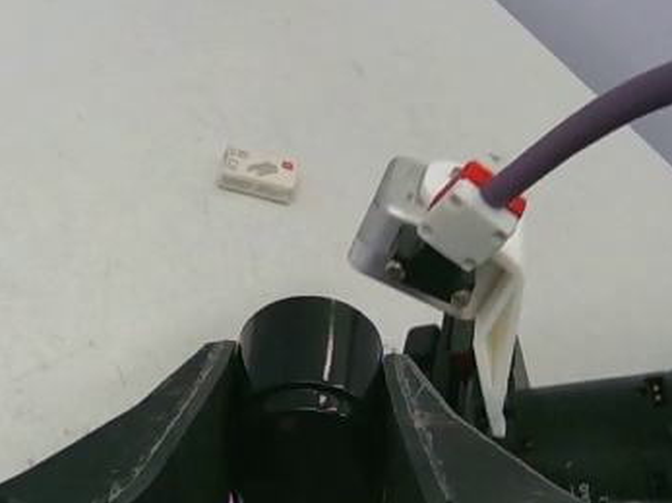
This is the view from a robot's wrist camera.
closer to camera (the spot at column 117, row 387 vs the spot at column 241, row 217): The spot at column 117, row 387.
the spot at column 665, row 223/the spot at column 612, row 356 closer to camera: The spot at column 612, row 356.
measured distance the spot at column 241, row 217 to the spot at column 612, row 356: 29.2 centimeters.
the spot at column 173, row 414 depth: 10.3 centimeters.
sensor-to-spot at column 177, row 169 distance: 54.1 centimeters.
